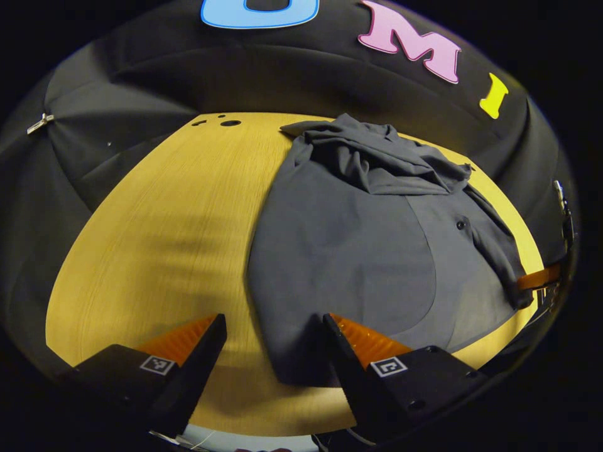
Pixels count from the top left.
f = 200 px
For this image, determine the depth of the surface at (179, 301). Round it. roughly 13 cm
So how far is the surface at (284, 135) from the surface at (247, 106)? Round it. roughly 25 cm
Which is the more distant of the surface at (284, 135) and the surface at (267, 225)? the surface at (284, 135)
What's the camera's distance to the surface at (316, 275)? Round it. roughly 17 cm
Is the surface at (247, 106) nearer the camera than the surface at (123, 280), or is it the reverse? the surface at (123, 280)
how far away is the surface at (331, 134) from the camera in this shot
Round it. roughly 29 cm
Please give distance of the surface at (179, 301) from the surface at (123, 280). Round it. roughly 7 cm
